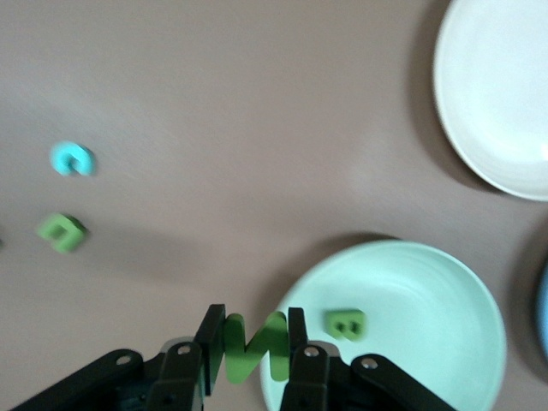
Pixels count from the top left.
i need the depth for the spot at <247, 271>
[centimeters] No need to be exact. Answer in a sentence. The spot at <247, 271> has a depth from the camera of 27cm.
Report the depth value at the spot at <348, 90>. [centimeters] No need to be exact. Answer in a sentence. The distance from the camera to the spot at <348, 90> is 27cm.
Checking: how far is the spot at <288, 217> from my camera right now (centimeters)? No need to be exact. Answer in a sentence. Seen from the camera, the spot at <288, 217> lies at a depth of 27cm.
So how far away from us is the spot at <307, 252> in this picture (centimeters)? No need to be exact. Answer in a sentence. Measured from the camera, the spot at <307, 252> is 27cm away.
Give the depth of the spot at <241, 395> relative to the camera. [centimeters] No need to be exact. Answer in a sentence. The spot at <241, 395> lies at roughly 28cm from the camera.
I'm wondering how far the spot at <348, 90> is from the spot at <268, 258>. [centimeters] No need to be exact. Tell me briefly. Straight-line distance, the spot at <268, 258> to the spot at <348, 90>: 15cm.
